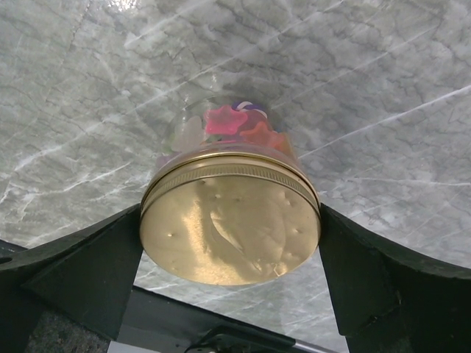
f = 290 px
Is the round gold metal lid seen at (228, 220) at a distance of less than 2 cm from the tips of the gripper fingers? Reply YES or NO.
NO

